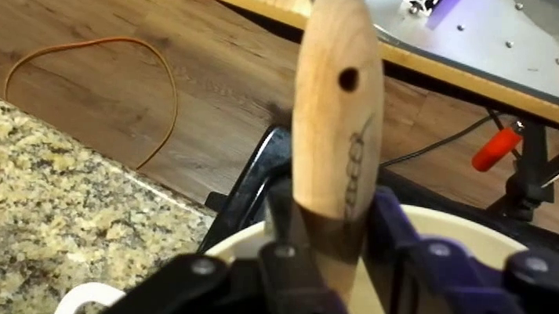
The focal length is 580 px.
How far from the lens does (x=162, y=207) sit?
428mm

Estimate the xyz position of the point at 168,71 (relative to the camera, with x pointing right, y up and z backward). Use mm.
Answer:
(-290, 221, -1474)

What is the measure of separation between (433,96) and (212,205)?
678 mm

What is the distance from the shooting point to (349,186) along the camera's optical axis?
0.153 metres

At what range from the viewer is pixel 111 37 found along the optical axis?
1.494 meters

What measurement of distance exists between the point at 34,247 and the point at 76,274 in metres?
0.038

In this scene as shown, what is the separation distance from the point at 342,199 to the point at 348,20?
4.6cm

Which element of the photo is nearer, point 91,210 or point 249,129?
point 91,210

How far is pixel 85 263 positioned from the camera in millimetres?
402

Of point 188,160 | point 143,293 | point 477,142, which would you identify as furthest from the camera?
point 477,142

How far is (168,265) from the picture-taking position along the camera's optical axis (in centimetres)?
12.0

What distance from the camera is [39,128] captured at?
443mm

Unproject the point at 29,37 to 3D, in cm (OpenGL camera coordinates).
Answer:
(-65.5, 31.4, -146.4)

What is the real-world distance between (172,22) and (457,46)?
1.182m

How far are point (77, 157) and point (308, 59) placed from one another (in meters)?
0.337

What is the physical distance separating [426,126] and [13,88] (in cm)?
105.0

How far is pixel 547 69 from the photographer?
0.472 m

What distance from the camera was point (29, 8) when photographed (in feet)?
4.921

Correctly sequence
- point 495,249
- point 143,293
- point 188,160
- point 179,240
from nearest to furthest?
point 143,293, point 495,249, point 179,240, point 188,160

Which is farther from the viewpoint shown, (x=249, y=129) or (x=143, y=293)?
(x=249, y=129)

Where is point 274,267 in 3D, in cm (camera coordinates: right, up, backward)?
(-0.1, -2.4, -12.2)

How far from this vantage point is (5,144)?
43.3cm

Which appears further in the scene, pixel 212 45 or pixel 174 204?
pixel 212 45
